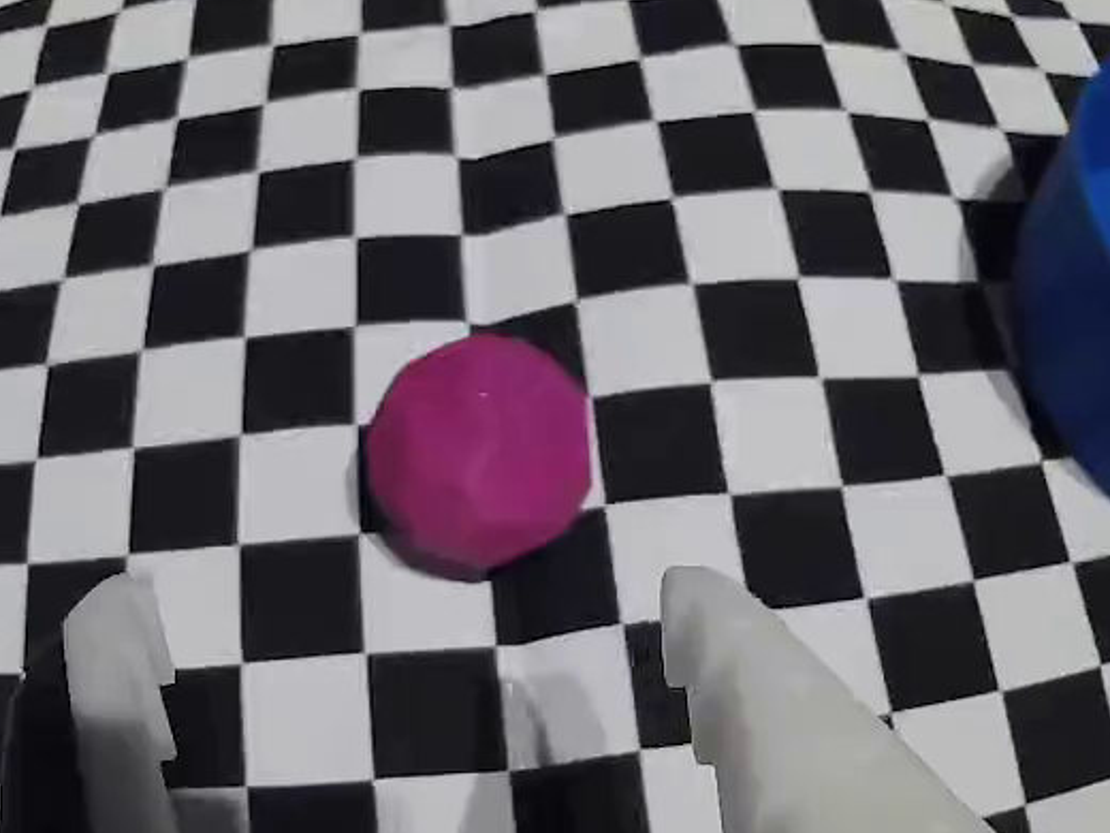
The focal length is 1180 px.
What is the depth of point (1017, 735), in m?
0.169
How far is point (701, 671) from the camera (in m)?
0.101
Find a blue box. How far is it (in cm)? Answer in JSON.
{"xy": [1098, 302], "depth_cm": 17.5}
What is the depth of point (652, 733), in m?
0.167
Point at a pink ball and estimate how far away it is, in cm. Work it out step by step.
Position in the image: (481, 453)
Opposite edges: (371, 504), (587, 401)
Size in the image = √((587 - 371)² + (504 - 401)²) = 239 px
True size ≈ 3.5 cm
Distance = focal length × true size / size in the image = 1180 × 3.5 / 239 = 17.3 cm
